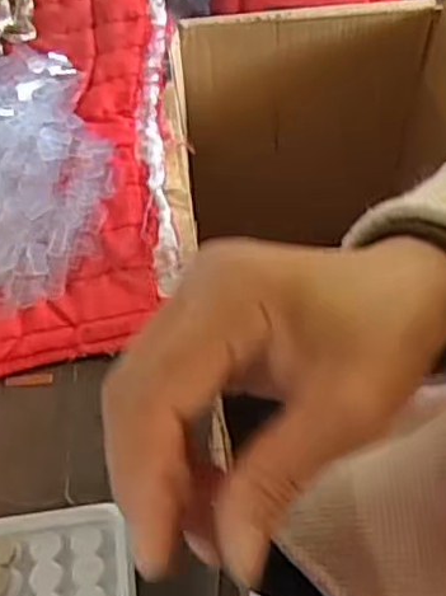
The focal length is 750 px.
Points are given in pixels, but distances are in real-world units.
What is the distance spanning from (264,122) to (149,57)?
1.558 ft

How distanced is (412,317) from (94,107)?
27.5 centimetres

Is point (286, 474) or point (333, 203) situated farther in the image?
point (333, 203)

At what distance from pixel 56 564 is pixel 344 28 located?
28.56 inches

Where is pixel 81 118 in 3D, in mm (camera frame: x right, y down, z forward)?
(-81, -103, 434)

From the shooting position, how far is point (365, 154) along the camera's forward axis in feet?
3.214

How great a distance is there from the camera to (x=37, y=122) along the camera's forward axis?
42.9cm

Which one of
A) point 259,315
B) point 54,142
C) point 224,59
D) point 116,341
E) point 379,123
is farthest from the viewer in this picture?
point 379,123

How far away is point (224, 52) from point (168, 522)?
740 millimetres

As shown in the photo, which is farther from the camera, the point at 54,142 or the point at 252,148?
the point at 252,148

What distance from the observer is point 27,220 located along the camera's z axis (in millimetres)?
395

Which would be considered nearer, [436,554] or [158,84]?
[436,554]

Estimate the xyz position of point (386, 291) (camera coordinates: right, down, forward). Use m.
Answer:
(0.049, -0.002, 0.227)

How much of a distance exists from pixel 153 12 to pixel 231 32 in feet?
1.203

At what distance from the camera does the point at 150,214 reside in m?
0.401

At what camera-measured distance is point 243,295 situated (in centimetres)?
20.9

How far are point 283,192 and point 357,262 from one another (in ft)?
2.506

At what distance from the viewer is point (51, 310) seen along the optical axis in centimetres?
36.7

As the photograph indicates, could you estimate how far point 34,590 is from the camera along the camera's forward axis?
284 millimetres

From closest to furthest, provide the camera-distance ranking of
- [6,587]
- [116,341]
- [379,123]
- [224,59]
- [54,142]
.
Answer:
[6,587], [116,341], [54,142], [224,59], [379,123]

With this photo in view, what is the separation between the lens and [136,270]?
0.380m

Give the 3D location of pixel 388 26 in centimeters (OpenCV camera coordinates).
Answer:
(18.7, -30.9, 85.6)

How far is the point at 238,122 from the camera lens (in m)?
0.918
